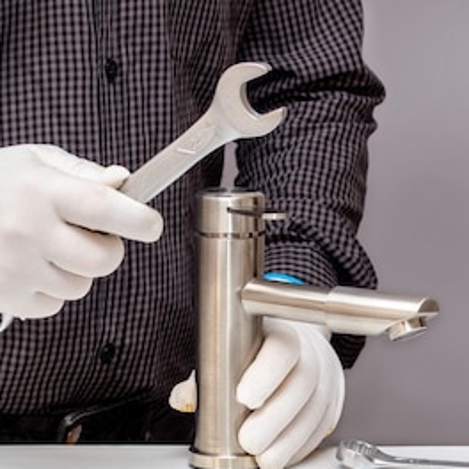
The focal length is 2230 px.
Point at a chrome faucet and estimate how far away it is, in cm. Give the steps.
Location: (247, 308)
Edge pixels: (190, 464), (279, 215)
Apparent span = sqrt((279 - 190)^2 + (464 - 215)^2) = 264 px
Physical span: about 15.4 cm
Distance = focal length * physical span / apparent span = 2230 * 15.4 / 264 = 130.1 cm
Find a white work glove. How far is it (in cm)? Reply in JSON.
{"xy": [4, 222], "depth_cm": 123.0}
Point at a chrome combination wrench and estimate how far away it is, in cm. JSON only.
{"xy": [397, 462], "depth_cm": 133.7}
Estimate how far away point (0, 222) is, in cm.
123.2
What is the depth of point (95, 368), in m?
1.445
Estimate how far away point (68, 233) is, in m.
1.226
